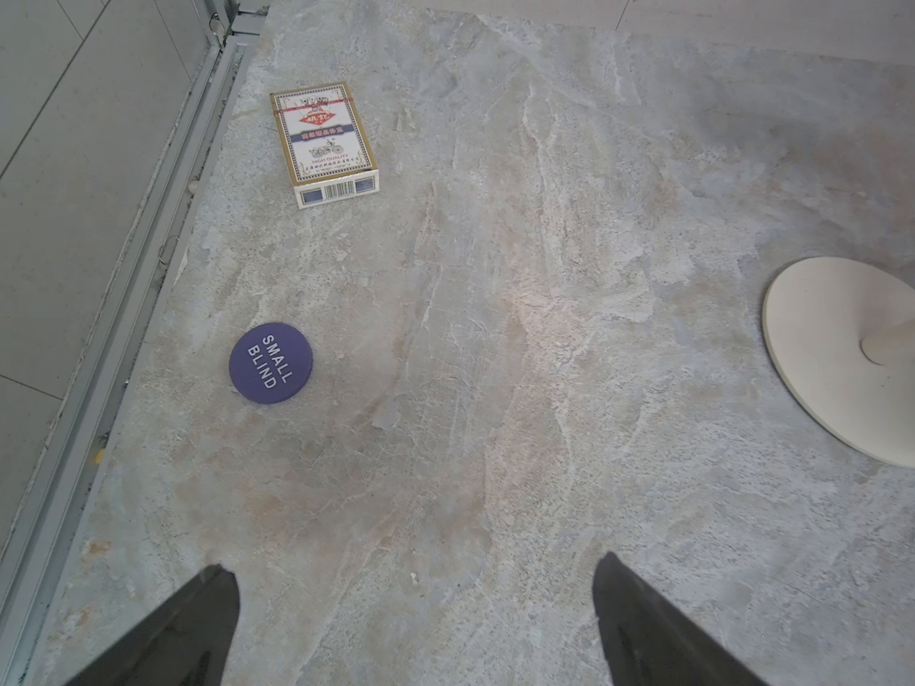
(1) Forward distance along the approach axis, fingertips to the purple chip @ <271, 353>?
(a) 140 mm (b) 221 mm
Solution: (a) 140 mm
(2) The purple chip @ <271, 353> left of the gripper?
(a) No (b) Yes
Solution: (b) Yes
